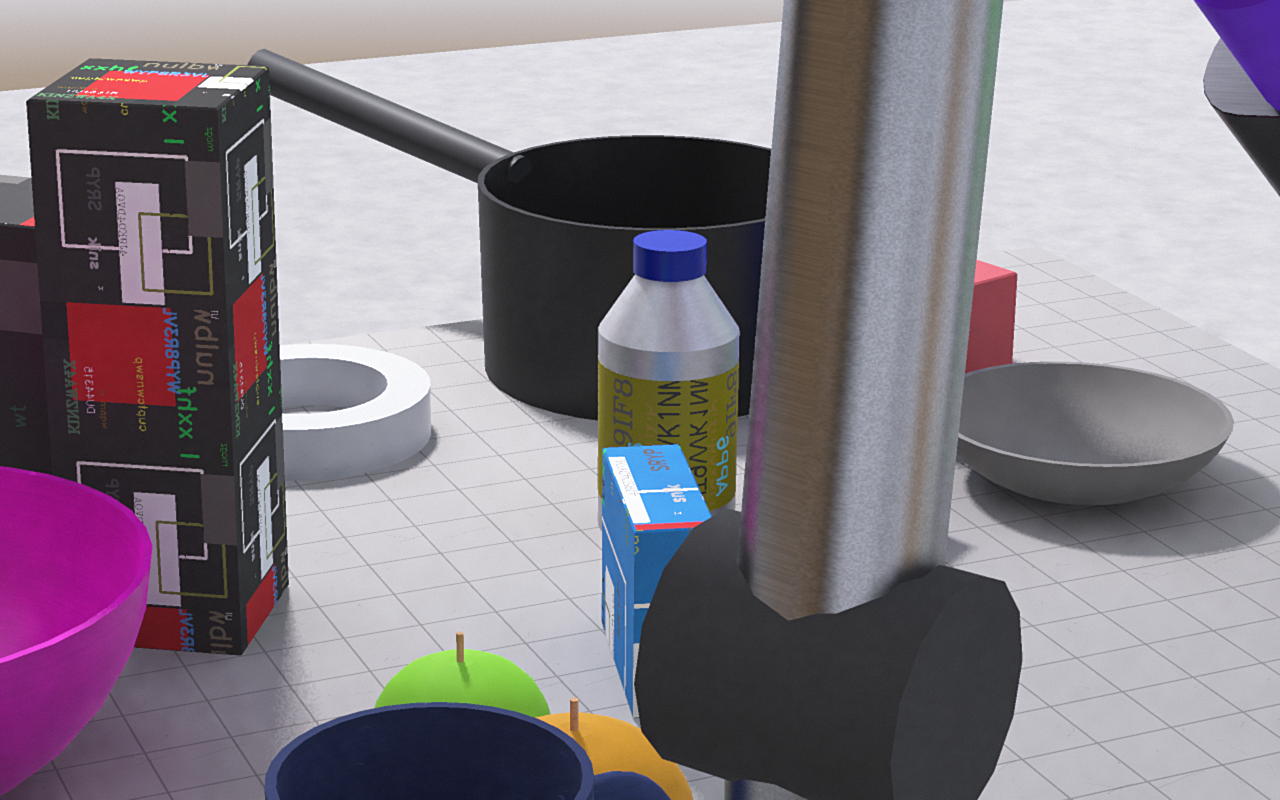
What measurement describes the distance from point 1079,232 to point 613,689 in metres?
3.598

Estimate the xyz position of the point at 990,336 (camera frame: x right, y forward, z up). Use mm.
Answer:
(171, 1328, 31)

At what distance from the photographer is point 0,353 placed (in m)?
1.045

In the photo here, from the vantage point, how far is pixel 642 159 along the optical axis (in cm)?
139.7

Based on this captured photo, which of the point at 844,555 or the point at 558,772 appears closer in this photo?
the point at 844,555

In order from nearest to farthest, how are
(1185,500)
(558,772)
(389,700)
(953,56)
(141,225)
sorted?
(953,56) → (558,772) → (389,700) → (141,225) → (1185,500)

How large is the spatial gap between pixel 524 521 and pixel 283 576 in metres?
0.121

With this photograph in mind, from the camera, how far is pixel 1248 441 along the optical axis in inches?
49.56

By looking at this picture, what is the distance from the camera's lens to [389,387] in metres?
1.246

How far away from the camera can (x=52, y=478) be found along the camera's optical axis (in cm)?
99.3

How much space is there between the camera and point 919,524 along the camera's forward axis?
62.9 centimetres

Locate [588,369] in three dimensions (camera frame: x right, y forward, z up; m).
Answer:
(-0.024, 1.268, 0.014)

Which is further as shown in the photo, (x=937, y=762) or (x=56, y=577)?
(x=56, y=577)

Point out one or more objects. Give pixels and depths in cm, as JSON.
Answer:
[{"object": "box", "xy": [168, 328], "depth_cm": 99.3}, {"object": "bowl", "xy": [1087, 430], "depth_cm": 124.8}]

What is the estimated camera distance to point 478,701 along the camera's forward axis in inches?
34.90

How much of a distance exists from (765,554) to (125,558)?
390mm

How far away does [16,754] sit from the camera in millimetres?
878

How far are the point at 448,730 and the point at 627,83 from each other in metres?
4.757
